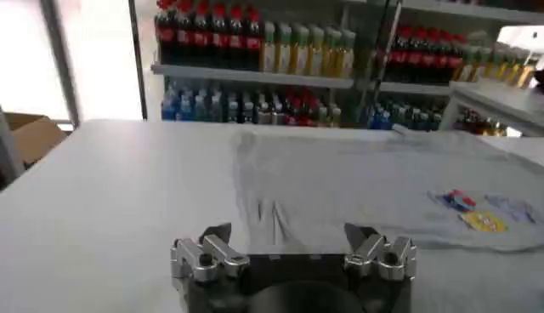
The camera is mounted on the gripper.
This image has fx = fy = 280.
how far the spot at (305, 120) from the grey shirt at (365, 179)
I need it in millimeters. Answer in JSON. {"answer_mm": 968}
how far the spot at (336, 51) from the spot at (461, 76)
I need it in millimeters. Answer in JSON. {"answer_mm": 676}
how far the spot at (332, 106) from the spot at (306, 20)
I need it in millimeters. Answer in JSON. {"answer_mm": 488}
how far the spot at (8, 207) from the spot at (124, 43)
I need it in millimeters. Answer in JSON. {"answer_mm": 1711}
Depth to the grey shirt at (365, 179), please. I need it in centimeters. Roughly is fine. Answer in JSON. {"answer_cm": 41}
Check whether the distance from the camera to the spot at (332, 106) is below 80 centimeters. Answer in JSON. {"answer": false}
